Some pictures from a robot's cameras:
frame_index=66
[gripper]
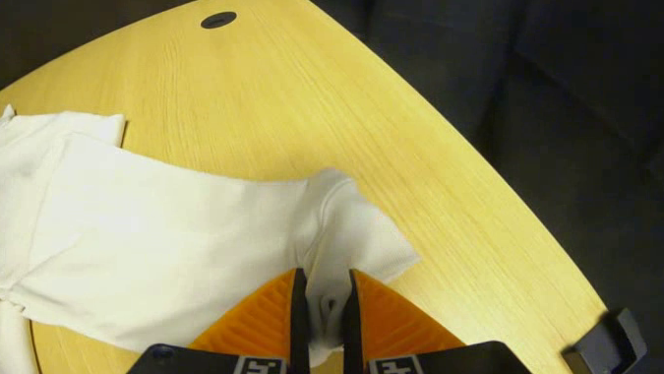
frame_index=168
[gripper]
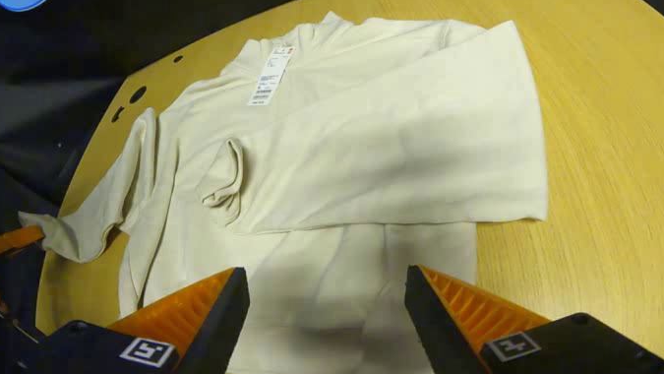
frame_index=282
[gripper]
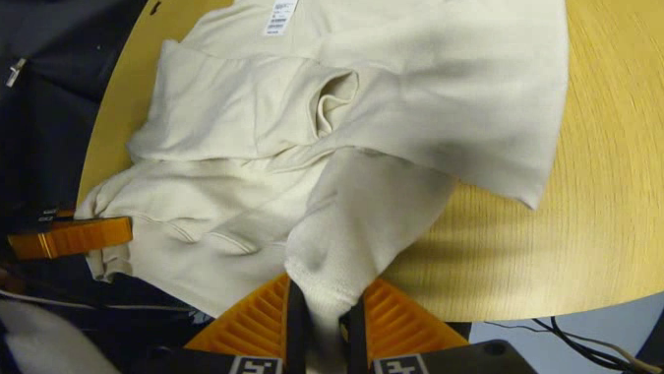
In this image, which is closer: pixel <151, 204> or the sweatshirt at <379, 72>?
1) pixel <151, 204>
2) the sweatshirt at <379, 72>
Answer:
2
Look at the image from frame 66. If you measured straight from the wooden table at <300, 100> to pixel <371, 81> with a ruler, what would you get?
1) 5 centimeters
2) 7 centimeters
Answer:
2
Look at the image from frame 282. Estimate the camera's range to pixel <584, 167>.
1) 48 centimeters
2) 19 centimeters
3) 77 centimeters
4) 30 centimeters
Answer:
2
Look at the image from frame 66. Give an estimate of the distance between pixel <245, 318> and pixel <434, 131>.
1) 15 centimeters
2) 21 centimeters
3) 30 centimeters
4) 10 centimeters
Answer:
2
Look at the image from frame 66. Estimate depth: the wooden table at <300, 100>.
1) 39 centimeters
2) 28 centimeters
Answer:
2
